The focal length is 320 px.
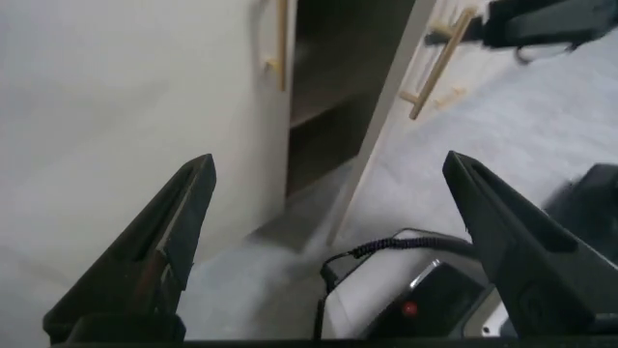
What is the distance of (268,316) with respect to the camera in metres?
0.745

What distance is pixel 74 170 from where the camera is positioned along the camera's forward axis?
37.8cm

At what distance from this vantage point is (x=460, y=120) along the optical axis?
3.835 ft

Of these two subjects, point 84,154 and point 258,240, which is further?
point 258,240

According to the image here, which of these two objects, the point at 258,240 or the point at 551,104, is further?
the point at 551,104

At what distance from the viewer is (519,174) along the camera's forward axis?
43.58 inches

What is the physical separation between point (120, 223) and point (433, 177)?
2.895ft

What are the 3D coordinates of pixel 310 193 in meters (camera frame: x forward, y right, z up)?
(0.919, 0.005, -0.045)

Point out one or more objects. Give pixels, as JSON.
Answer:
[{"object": "shelf", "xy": [323, 107]}, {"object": "brass handle", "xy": [439, 63]}]

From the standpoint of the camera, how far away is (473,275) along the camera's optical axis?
1.824ft

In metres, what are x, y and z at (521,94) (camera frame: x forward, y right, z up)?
(1.315, 0.899, 0.355)

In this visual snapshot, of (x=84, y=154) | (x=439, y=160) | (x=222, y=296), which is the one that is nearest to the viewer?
(x=84, y=154)

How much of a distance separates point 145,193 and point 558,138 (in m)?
1.465

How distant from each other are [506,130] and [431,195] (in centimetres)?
48.9

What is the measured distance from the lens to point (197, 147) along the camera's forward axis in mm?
497

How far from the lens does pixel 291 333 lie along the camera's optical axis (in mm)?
735

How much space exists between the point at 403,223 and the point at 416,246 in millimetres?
387

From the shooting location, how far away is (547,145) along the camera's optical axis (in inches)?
47.44
